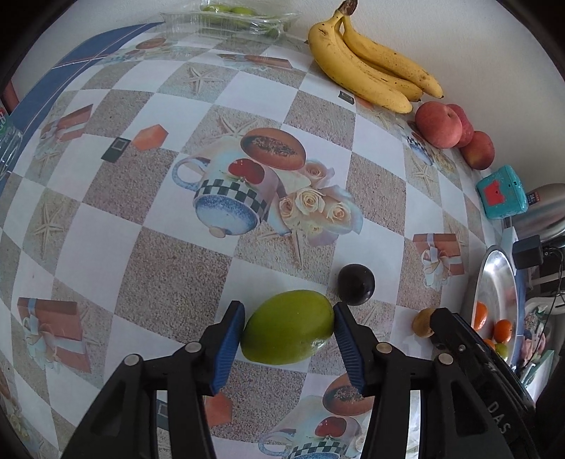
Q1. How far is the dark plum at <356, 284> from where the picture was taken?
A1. roughly 13 cm

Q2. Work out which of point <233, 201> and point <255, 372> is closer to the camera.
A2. point <255, 372>

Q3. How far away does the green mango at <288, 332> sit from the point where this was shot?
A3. roughly 10 cm

